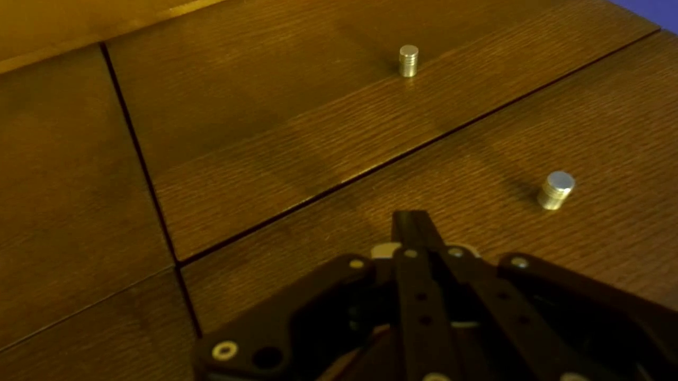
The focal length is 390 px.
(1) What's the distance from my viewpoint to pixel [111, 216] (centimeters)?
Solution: Its depth is about 22.5 cm.
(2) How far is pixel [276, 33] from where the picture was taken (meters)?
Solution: Pixel [276, 33] sits about 0.313 m away.
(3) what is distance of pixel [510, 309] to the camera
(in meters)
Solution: 0.092 m or so.
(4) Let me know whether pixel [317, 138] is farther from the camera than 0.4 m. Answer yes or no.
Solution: No.
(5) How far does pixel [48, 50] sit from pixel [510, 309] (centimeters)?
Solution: About 36.3 cm.
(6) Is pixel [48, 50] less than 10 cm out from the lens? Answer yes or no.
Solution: No.
